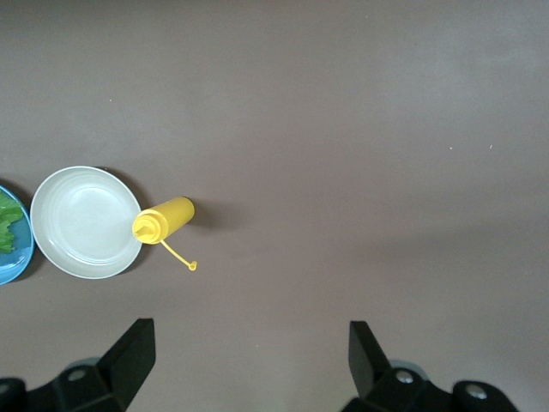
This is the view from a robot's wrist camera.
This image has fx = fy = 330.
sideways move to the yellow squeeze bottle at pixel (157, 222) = 0.15 m left.
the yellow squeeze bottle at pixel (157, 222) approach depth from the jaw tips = 0.28 m.
